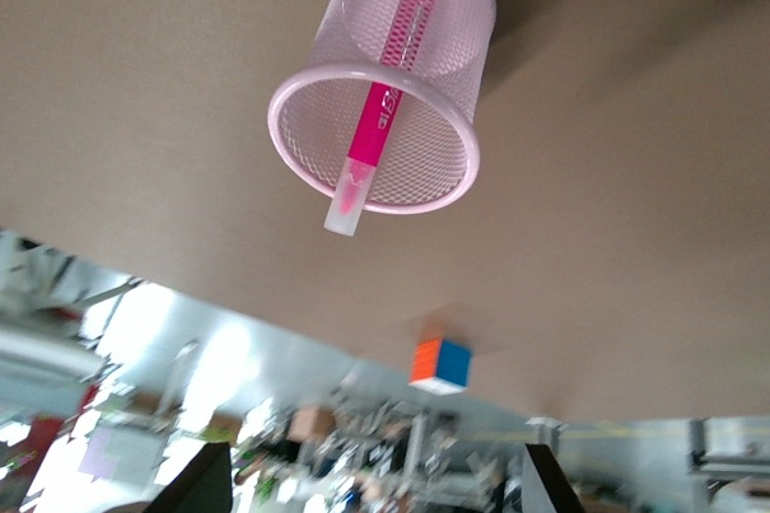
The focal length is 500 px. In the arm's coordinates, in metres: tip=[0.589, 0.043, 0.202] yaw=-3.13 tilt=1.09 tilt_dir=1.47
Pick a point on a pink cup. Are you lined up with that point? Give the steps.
Pink cup: pixel (446, 33)
Going straight down, the gripper lands at: (469, 20)
Gap right in the picture ≈ -0.004 m
Gap up in the picture ≈ 0.041 m (measured parallel to the ground, though from here the point appears below the landing spot)
Picture right, in the arm's axes = (cos(yaw), sin(yaw)) = (cos(-3.13), sin(-3.13)) = (-1.000, -0.012)
Picture up, in the arm's axes = (-sin(yaw), cos(yaw)) = (0.012, -1.000)
Move = gap right · picture right + gap up · picture up = -0.004 · (-1.000, -0.012) + 0.041 · (0.012, -1.000) = (0.004, -0.041) m
Goal = tip + move = (0.589, 0.043) + (0.004, -0.041) = (0.593, 0.002) m
Length of the move = √(0.004² + (-0.041)²) = 0.041 m
Lined up (within 0.02 m)? 0.041 ≥ 0.02, so no
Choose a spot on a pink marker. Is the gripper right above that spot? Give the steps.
Pink marker: pixel (381, 127)
Going straight down, the gripper lands at: (469, 20)
Gap right in the picture ≈ -0.029 m
Gap up in the picture ≈ -0.003 m
Picture right, in the arm's axes = (cos(yaw), sin(yaw)) = (cos(-3.13), sin(-3.13)) = (-1.000, -0.012)
Picture up, in the arm's axes = (-sin(yaw), cos(yaw)) = (0.012, -1.000)
Move = gap right · picture right + gap up · picture up = -0.029 · (-1.000, -0.012) + (-0.003) · (0.012, -1.000) = (0.029, 0.003) m
Goal = tip + move = (0.589, 0.043) + (0.029, 0.003) = (0.618, 0.046) m
Length of the move = √(0.029² + 0.003²) = 0.029 m
Lined up (within 0.02 m)? 0.029 ≥ 0.02, so no
